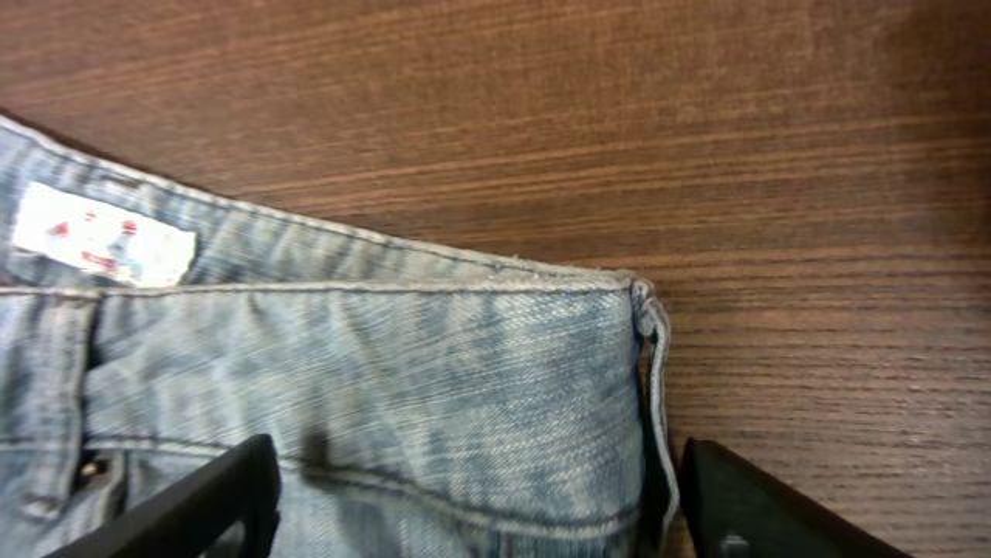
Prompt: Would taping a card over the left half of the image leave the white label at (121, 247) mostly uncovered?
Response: no

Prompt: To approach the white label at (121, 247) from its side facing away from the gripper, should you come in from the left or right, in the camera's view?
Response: left

